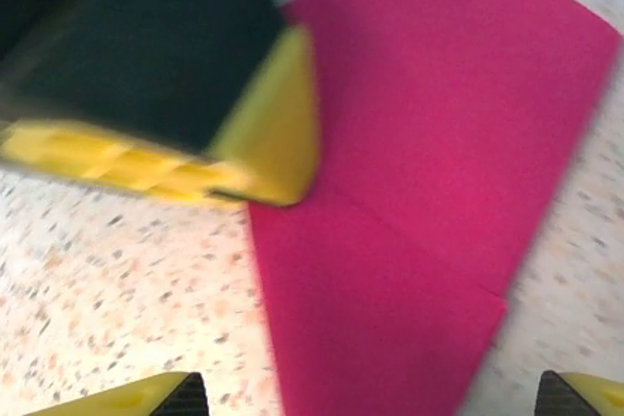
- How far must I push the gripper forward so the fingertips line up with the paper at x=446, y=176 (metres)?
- Approx. 0.082 m
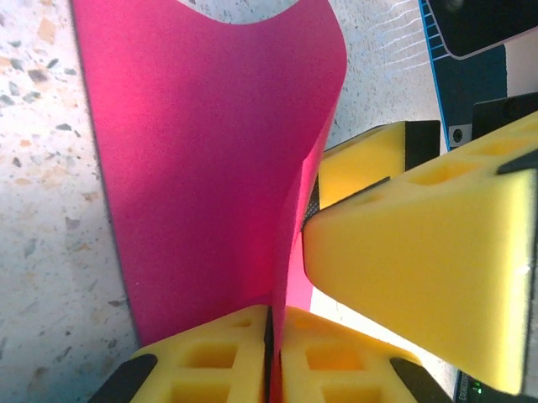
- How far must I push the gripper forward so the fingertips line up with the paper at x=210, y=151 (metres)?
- Approx. 0.033 m
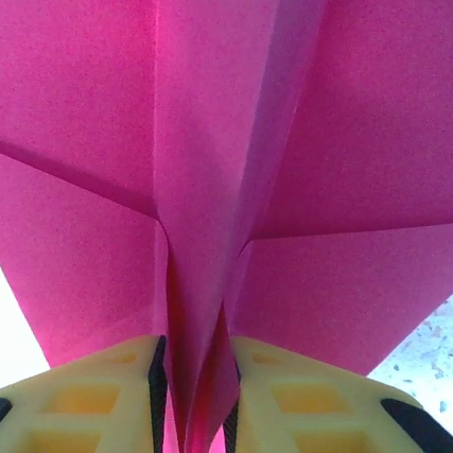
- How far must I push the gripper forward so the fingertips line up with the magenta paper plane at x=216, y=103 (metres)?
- Approx. 0.020 m
